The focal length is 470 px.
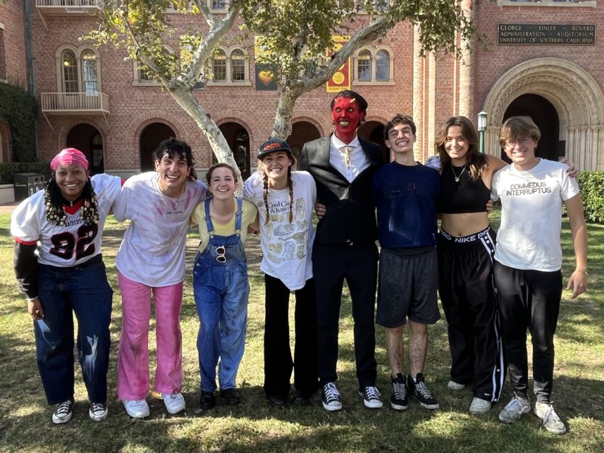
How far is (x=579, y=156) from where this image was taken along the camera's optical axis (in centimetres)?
2032

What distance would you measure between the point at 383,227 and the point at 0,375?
3.29 m

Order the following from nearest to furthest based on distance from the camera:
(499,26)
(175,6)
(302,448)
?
1. (302,448)
2. (175,6)
3. (499,26)

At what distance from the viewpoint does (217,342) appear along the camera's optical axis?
10.9 ft

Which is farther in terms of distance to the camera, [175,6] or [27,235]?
[175,6]

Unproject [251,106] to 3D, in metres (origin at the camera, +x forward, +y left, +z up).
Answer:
(21.90, 2.32, 5.55)

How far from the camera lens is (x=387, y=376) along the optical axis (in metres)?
3.76

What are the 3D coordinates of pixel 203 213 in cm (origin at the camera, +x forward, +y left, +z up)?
(320, 67, 9)

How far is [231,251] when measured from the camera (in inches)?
126

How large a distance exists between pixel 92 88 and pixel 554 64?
20.2 m

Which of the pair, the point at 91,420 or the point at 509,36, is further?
the point at 509,36

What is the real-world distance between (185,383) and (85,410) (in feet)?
2.36

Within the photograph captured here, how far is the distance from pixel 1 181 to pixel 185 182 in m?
19.2

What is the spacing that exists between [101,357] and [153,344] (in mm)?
1468

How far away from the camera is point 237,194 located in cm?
333

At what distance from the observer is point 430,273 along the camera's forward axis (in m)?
3.16

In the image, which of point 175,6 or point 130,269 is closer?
point 130,269

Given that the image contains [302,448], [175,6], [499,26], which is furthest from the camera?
[499,26]

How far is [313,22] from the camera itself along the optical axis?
951 cm

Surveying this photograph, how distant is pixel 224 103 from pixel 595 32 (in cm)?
1601

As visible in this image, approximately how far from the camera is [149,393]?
3.54m

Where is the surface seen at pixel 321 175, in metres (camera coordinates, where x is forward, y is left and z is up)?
(3.21, -0.13, 0.35)

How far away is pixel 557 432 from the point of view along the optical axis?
2876 millimetres
